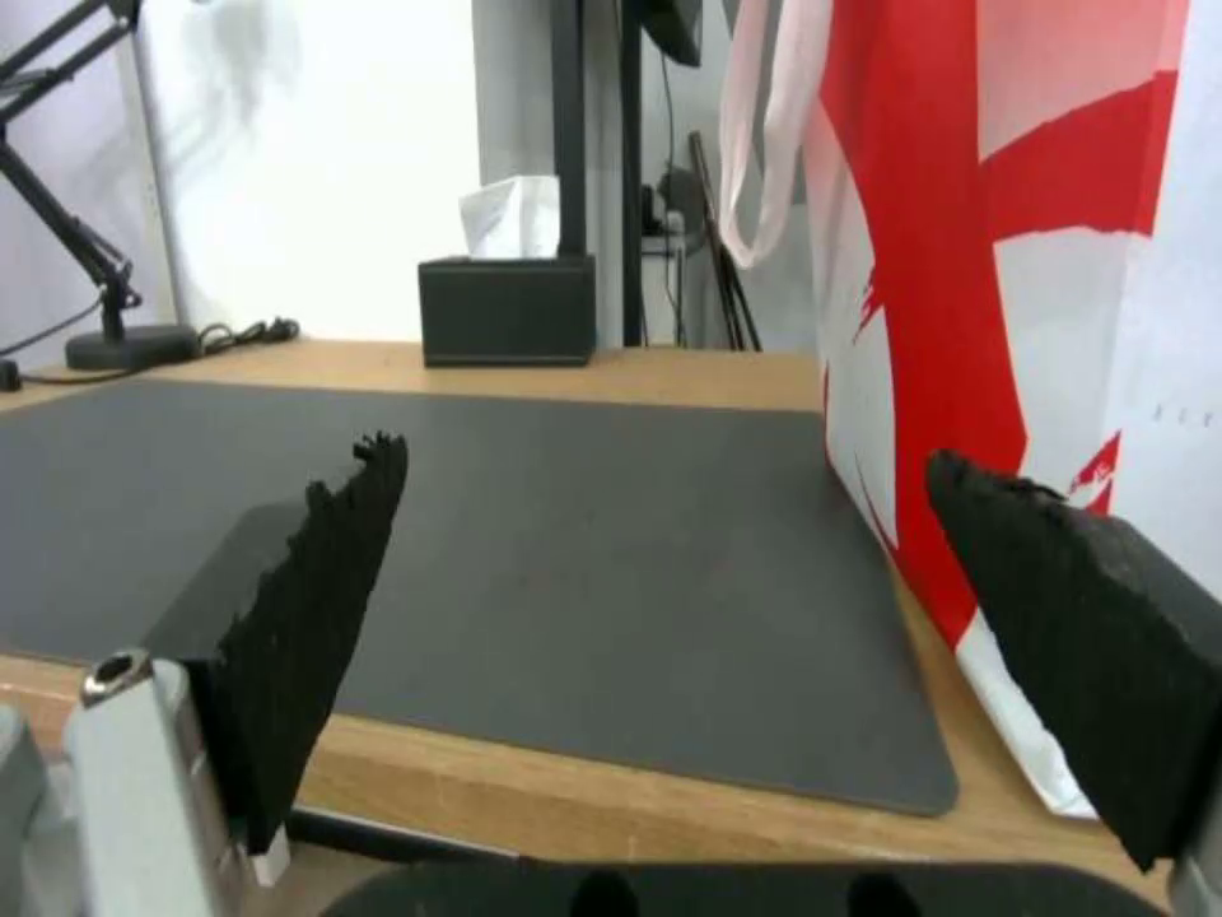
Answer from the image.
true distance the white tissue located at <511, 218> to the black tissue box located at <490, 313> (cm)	10.1
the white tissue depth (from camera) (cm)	76.7
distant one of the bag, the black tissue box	black tissue box
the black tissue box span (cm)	20.9
